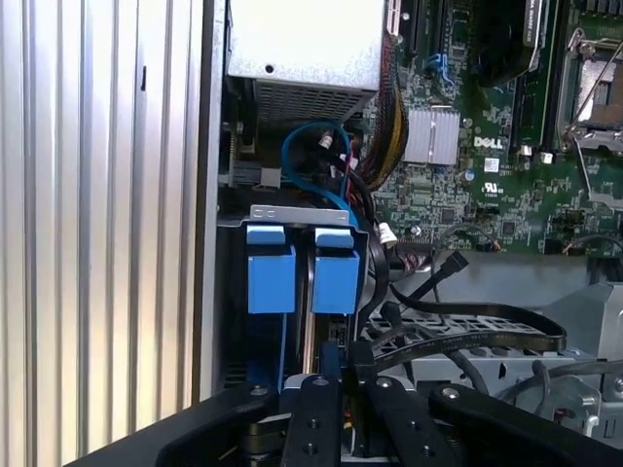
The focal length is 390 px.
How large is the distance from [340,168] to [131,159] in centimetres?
17.7

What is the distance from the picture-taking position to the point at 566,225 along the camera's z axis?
33.2cm

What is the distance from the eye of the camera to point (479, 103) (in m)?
0.314

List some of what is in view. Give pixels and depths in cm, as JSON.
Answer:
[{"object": "power supply", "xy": [301, 45], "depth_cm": 15.2}, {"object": "motherboard", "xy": [505, 126], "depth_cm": 31.8}, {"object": "disk", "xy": [335, 283], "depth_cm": 17.4}]

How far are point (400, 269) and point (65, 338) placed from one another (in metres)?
0.278

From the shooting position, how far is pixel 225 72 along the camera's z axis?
15.1 centimetres

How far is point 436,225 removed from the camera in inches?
12.67

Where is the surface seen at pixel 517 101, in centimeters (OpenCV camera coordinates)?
(16.9, -11.2, 31.3)

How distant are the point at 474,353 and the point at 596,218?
0.193 metres

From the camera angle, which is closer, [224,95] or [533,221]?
[224,95]

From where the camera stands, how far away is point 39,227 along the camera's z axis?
29.7 centimetres

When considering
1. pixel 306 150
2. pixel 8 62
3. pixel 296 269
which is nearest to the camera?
pixel 296 269

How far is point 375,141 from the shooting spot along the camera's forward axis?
0.789 ft

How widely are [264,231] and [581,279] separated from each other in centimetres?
34.4

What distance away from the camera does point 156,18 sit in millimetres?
296

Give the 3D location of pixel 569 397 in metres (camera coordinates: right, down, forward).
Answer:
(0.143, 0.089, 0.211)

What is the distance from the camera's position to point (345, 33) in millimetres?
154

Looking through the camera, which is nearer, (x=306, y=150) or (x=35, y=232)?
(x=306, y=150)
